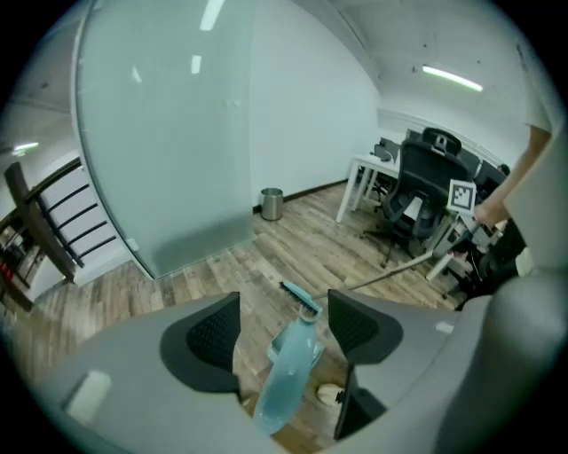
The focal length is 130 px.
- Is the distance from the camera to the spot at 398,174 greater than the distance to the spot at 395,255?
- No
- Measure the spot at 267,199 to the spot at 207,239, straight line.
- 26 in
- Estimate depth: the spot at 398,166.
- 43 in
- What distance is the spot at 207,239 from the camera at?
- 35 in
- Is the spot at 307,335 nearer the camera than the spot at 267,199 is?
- Yes
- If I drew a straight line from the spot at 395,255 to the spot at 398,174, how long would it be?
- 31 in
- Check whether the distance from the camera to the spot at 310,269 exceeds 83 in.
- No
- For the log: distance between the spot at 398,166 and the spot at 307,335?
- 68 in
